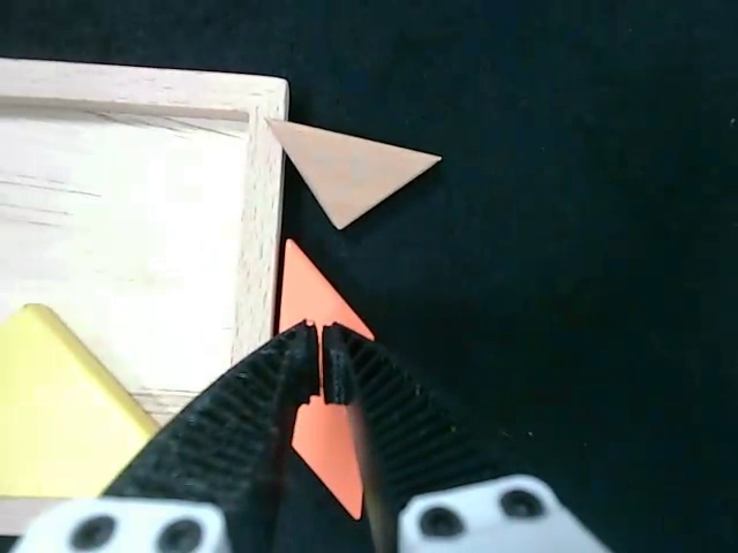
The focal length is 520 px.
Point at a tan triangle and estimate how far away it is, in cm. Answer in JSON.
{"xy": [346, 166], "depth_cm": 14.8}
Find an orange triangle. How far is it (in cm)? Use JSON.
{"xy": [314, 295], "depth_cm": 14.8}
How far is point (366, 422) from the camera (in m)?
0.099
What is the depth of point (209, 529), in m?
0.072
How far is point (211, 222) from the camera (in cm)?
14.6
